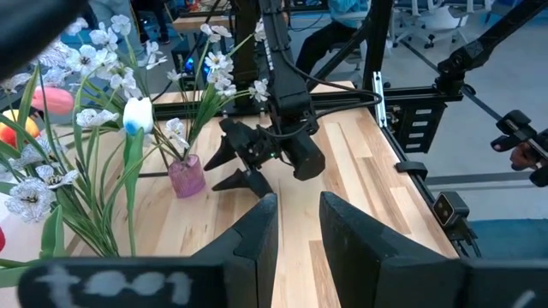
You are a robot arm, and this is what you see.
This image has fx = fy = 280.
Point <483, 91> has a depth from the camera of 2680 mm.
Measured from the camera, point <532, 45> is 3525 mm away.
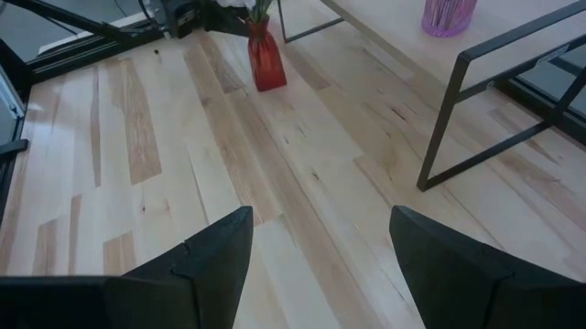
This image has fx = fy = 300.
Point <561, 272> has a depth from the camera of 278 mm.
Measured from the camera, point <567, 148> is 355 mm away.
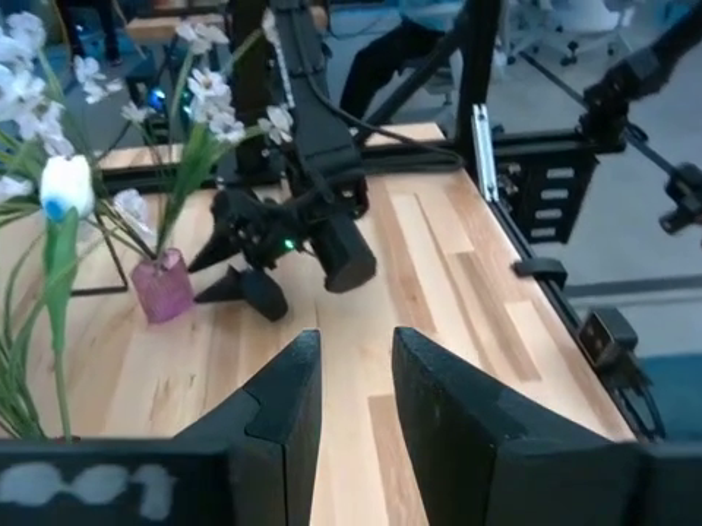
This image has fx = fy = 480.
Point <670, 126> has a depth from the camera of 2923 mm.
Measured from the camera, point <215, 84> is 451 mm away.
